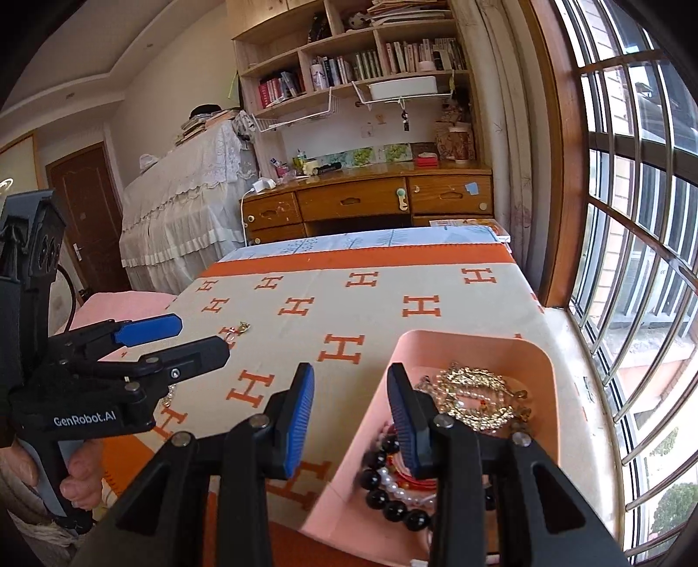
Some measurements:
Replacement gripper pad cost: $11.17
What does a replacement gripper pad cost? $11.17 per pad
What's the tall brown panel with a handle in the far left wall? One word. Door
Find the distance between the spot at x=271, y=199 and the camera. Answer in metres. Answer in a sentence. In camera coordinates, the spot at x=271, y=199 has a depth of 1.16 m.
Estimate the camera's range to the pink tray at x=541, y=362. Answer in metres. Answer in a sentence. The pink tray at x=541, y=362 sits 0.16 m from the camera.
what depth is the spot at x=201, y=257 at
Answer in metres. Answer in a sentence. The camera depth at the spot at x=201, y=257 is 1.37 m.
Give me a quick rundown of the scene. It's a room with a table covered in a cream cloth with an orange H pattern, and grippers reaching in over it. A tray of jewelry sits on the table, with a wooden desk and bookshelves behind it. A barred window runs along the right side.
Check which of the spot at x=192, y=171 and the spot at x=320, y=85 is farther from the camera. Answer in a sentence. Between the spot at x=192, y=171 and the spot at x=320, y=85, the one lying at greater depth is the spot at x=192, y=171.
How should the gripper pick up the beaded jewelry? Pinch it gently and lift slowly so the strands don't snag or snap.
